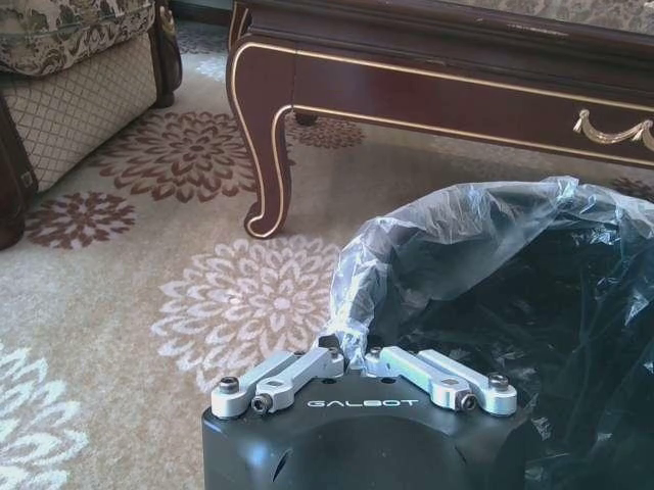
(1) Which is farther out, pixel (186, 159) or pixel (200, 95)?
Solution: Pixel (200, 95).
(2) From the camera, how far is pixel (315, 236)? No need to be exact.
Solution: I'd say 95 cm.
(3) What is the distance between the camera and pixel (174, 165)? No need to be exact.
Solution: Its depth is about 112 cm.
(4) Next, the distance between pixel (315, 219) and pixel (174, 165). No need to be exact.
Solution: roughly 44 cm
(5) From this vantage point, how far off is pixel (224, 37)? No need to be exact.
Solution: 227 cm from the camera.
(6) Checking: how far is pixel (436, 177) from my camera right now? No need to be exact.
Solution: The depth is 127 cm.
